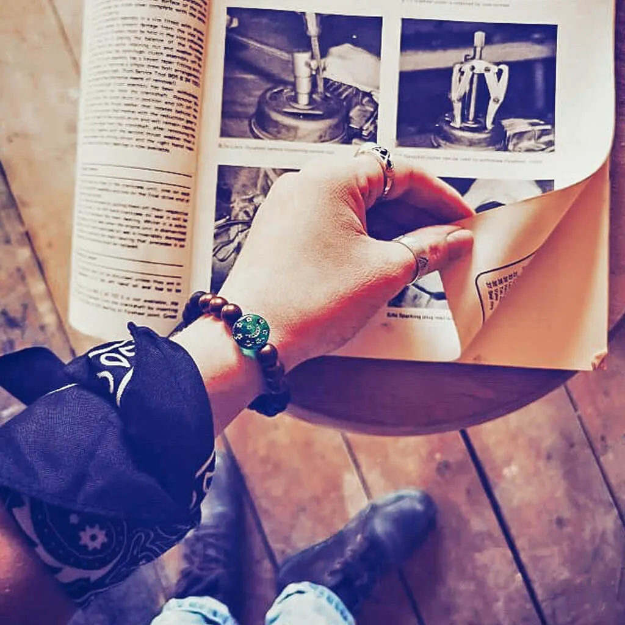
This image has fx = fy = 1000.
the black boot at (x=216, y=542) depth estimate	1.21m
